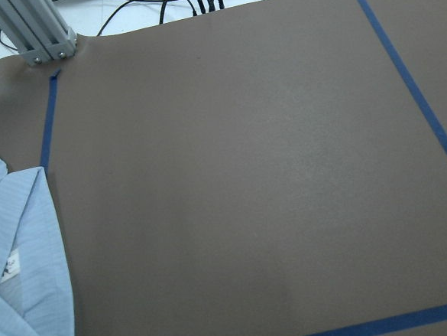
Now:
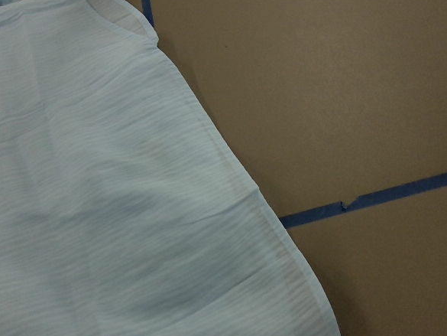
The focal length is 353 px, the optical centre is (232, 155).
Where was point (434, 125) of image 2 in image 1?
[284, 283]
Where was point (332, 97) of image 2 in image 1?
[196, 239]
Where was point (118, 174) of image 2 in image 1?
out of view
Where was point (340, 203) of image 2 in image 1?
out of view
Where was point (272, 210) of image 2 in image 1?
out of view
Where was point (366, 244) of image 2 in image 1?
out of view
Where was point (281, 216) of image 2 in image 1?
out of view
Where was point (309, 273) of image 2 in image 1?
out of view
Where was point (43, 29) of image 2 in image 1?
out of view
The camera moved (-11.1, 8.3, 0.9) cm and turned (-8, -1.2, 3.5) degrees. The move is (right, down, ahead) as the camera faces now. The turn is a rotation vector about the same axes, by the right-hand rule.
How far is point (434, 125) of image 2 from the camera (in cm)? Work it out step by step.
Match in image 1: (284, 283)
Lens distortion: small
With the camera's turn undone = (284, 283) rotated by (8, 1.2, -3.5) degrees = (295, 226)
Shift in x = 295 - 434 = -139 px
Pixels from centre = 295 - 232 = 63 px
Depth = (focal length * move right - pixels from centre * move ahead) / shift = (353 * (-11.1) - 63 * 0.9) / (-139) = (-3918.3 - 56.7) / (-139) = -3975 / (-139) = 28.6 cm
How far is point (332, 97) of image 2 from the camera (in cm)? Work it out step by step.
Match in image 1: (196, 239)
Lens distortion: small
With the camera's turn undone = (196, 239) rotated by (8, 1.2, -3.5) degrees = (208, 190)
Shift in x = 208 - 332 = -124 px
Pixels from centre = 208 - 232 = -24 px
Depth = (focal length * move right - pixels from centre * move ahead) / shift = (353 * (-11.1) - (-24) * 0.9) / (-124) = (-3918.3 - (-21.6)) / (-124) = -3896.7 / (-124) = 31.4 cm
